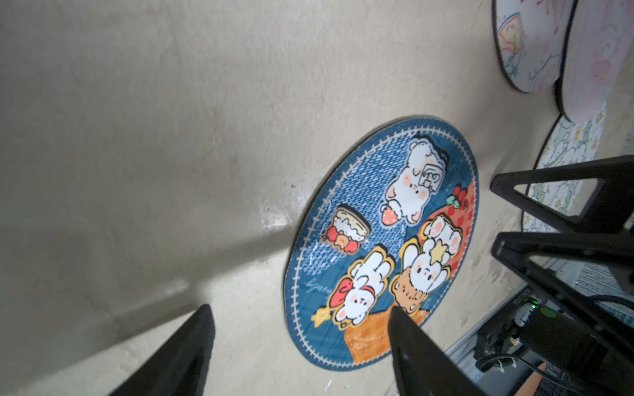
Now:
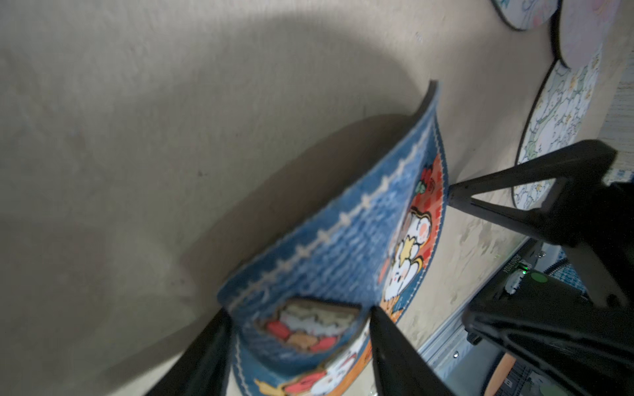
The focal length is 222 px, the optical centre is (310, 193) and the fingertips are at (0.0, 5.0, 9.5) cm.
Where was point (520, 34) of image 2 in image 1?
[527, 95]
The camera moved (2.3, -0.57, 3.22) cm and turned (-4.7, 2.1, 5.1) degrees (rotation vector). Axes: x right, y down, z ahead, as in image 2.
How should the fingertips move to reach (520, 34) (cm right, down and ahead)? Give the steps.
Match in image 1: (527, 95)
Lens distortion: small
With the camera's turn undone = (527, 95) rotated by (4.7, -2.1, -5.1) degrees = (510, 57)
Shift in y = 57 - 34 = 23 px
Pixels from centre = 57 - 193 = -136 px
Depth = (focal length · move down - pixels from centre · move ahead) / shift = (222 · (-0.57) - (-136) · 3.22) / 23 = (-126.54 - (-437.92)) / 23 = 311.38 / 23 = 13.5 cm
Right of the camera ≈ 12.9 cm
Down from the camera ≈ -9.1 cm
From the fingertips = (right, down, depth) - fingertips = (12.9, -9.1, 13.5) - (0.0, 5.0, 9.5) = (12.9, -14.1, 4.0) cm
Would the fingertips close on that exact spot? no
